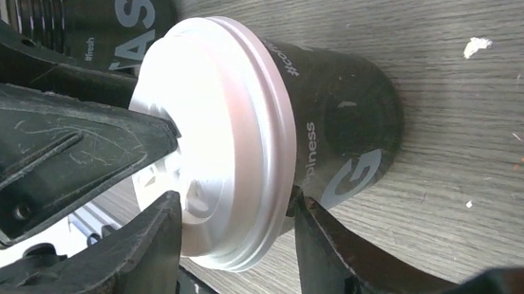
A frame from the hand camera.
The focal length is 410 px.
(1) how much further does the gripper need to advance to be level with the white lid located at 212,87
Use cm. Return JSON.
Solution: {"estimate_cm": 1.6}
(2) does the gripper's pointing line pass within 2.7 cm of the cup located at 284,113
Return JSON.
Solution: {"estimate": false}
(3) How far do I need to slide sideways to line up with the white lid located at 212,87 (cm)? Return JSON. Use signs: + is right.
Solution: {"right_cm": -0.8}
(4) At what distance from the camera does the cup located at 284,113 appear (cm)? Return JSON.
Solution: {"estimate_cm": 12.3}
